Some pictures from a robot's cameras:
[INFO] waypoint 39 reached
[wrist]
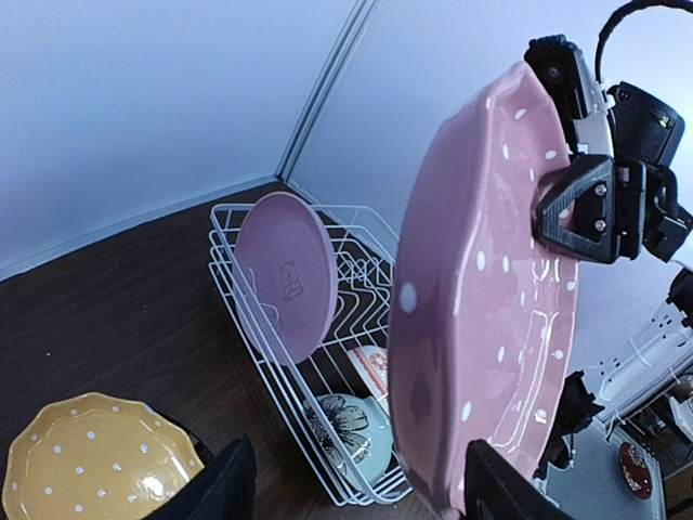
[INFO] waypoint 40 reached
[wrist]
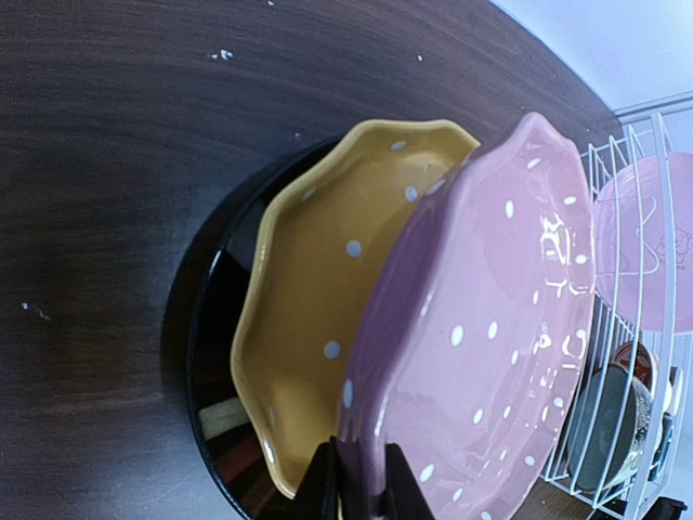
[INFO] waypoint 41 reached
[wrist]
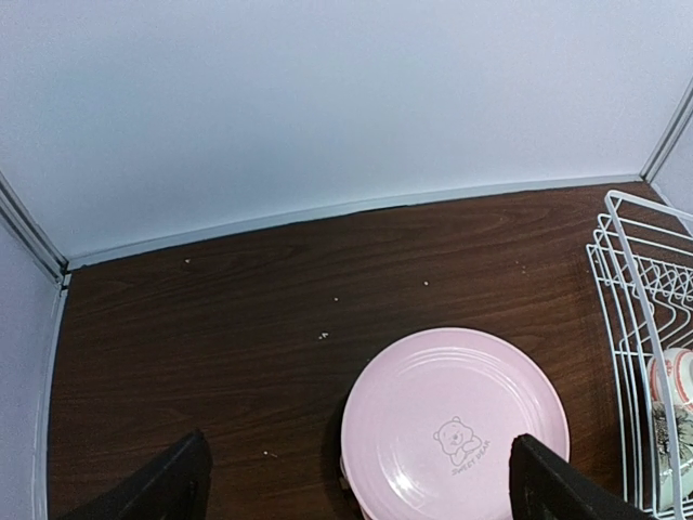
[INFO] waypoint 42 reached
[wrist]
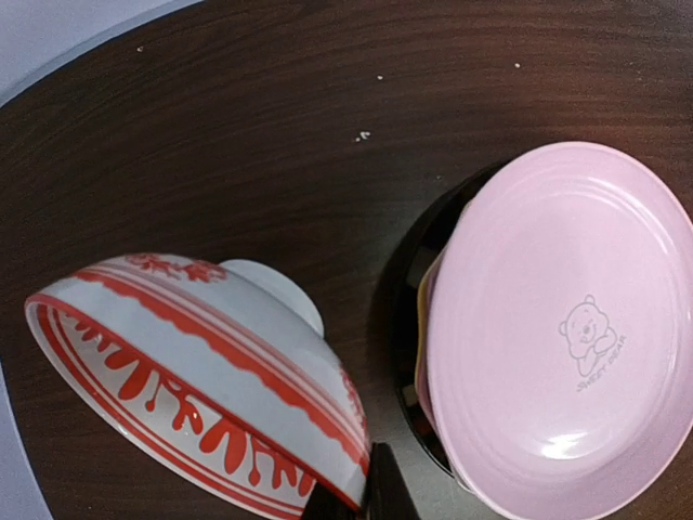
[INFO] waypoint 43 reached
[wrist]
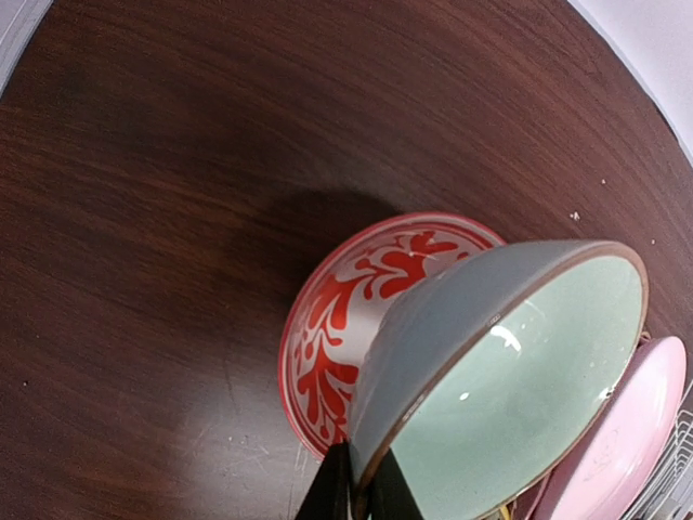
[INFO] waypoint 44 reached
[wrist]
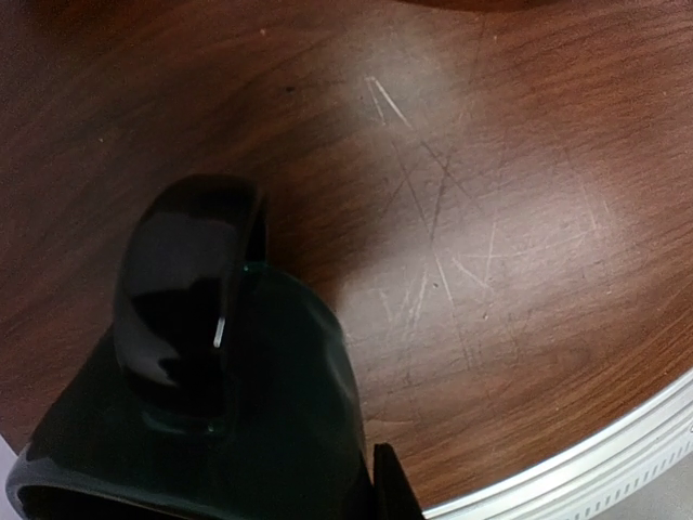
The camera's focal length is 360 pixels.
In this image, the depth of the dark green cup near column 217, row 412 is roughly 2.0 inches.
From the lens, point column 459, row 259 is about 6.1 inches away.
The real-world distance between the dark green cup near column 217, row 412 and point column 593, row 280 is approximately 7.2 inches.
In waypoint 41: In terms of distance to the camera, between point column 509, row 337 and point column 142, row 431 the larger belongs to point column 509, row 337.
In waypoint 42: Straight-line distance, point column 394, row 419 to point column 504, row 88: 9.6 inches.
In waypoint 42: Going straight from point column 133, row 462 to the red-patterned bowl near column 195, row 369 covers 9.8 inches.
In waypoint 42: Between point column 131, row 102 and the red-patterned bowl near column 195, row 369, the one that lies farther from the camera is point column 131, row 102.
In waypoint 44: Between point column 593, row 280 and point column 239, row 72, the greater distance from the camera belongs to point column 593, row 280.
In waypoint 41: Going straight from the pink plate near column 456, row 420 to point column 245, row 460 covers 8.0 inches.
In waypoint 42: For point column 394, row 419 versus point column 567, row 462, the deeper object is point column 394, row 419.
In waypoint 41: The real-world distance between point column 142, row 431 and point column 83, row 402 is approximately 3.7 inches.
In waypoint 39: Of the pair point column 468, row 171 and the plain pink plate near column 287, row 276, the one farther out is the plain pink plate near column 287, row 276.
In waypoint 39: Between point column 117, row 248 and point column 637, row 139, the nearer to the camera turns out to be point column 637, row 139.
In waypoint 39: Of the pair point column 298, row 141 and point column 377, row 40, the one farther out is point column 298, row 141.
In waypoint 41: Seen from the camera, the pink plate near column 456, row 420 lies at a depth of 11.3 inches.
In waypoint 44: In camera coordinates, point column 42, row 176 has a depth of 5.1 inches.
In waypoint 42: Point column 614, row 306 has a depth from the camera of 6.6 inches.
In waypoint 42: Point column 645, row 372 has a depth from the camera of 6.6 inches.
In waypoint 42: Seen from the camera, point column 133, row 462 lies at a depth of 8.3 inches.
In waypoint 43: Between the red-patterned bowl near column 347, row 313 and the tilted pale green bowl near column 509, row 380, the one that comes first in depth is the tilted pale green bowl.
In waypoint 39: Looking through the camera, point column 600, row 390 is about 18.0 inches away.
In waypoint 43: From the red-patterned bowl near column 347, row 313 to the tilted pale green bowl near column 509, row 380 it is 3.1 inches.
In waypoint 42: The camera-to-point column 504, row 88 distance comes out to 9.1 inches.
